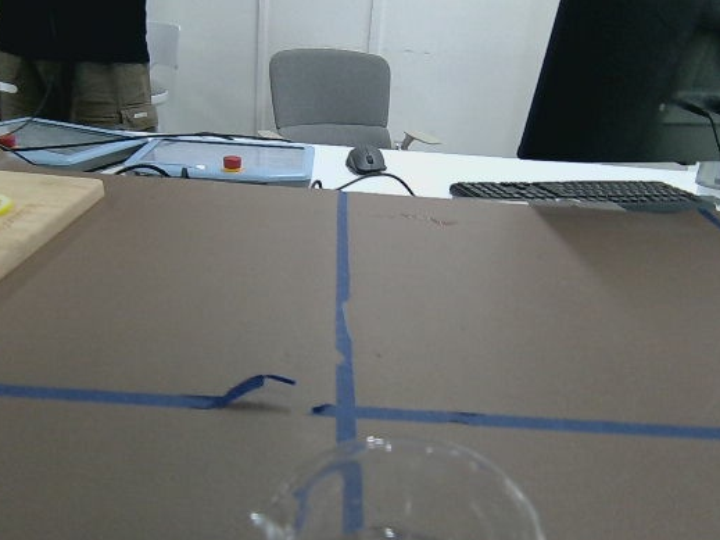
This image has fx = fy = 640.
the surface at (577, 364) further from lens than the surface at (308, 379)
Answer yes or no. Yes
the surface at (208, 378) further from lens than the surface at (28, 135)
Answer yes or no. No
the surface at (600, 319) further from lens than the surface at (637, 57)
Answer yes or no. No
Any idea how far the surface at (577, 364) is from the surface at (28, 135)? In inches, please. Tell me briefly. Just about 40.2 inches.
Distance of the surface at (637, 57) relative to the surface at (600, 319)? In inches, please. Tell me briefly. ~11.7 inches
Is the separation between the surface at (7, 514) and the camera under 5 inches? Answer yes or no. No
